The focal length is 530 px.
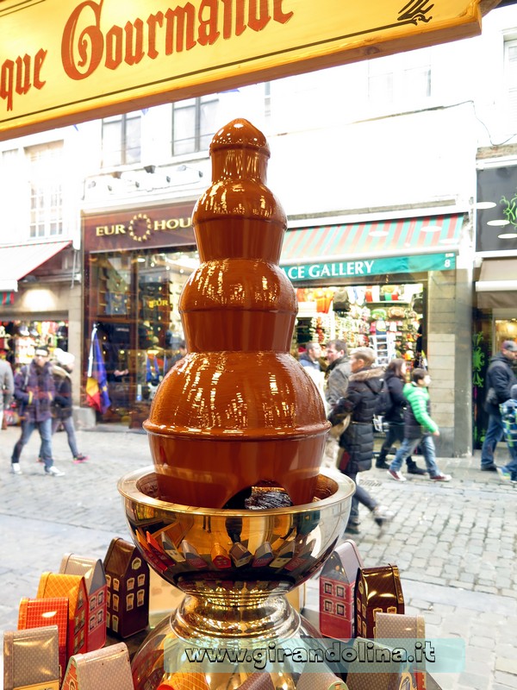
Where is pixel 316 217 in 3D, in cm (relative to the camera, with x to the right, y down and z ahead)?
(61, -134, 555)

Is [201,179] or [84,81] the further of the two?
[201,179]

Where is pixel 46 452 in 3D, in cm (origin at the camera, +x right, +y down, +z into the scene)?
(-241, 122, 596)

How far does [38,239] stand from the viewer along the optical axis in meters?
5.38

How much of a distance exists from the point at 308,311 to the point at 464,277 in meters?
1.67

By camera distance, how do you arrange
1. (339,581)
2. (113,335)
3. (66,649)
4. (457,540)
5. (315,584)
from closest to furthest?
(66,649) < (339,581) < (315,584) < (457,540) < (113,335)

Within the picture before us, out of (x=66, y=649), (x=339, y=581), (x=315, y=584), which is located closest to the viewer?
(x=66, y=649)

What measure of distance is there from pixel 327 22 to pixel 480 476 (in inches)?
174

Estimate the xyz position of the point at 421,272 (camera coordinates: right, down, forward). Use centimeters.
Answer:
(174, -78, 560)

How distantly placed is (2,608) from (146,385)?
3.23m

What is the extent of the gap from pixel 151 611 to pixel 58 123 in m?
1.51

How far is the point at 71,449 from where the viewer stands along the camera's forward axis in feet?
20.9

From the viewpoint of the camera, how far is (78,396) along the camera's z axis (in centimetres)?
610

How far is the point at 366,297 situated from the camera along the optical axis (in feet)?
19.9

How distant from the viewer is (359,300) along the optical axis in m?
6.09

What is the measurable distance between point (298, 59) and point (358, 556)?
123 cm

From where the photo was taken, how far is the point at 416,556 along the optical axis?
3844mm

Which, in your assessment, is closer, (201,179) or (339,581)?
(339,581)

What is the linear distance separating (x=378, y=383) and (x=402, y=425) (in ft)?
4.33

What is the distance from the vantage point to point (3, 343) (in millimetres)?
5840

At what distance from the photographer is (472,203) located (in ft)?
15.6

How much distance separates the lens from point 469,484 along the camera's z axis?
4.84 metres
